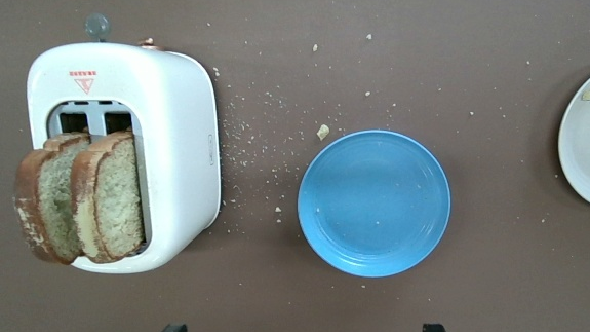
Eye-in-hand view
How wide must the gripper open to fit around the blue plate (cm)? A rough figure will do. Answer in a sentence.

My estimate is 20 centimeters.

What's the distance from my viewpoint to the blue plate (cm)? A rough figure will do. Tell me briefly.

Estimated at 53 centimeters.

Quick one: depth of the slice at (42, 187) (cm)? A rough figure will do. Tell me briefly.

Somewhere near 31 centimeters.

